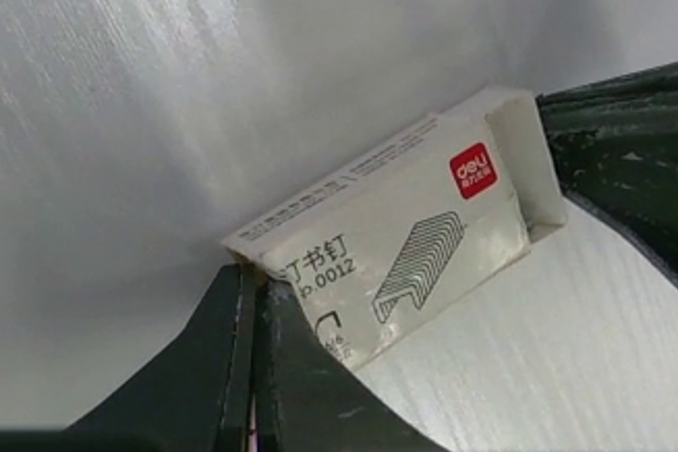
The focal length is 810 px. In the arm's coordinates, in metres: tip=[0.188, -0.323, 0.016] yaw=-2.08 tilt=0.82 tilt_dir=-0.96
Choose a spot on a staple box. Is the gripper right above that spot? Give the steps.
Staple box: at (403, 233)
Spot straight below the gripper: (245, 289)
Offset right in the image ≈ 0.023 m
Offset up in the image ≈ 0.013 m
Image right, in the arm's axes = (cos(yaw), sin(yaw)) = (cos(-2.08), sin(-2.08)) = (-0.487, -0.873)
Image up, in the arm's axes = (-sin(yaw), cos(yaw)) = (0.873, -0.487)
Move = offset right · image right + offset up · image up = 0.023 · (-0.487, -0.873) + 0.013 · (0.873, -0.487) = (0.000, -0.026) m
Goal = tip + move = (0.188, -0.323) + (0.000, -0.026) = (0.188, -0.349) m
Distance to move = √(0.000² + (-0.026)²) = 0.026 m
Lined up (within 0.02 m)? 0.026 ≥ 0.02, so no
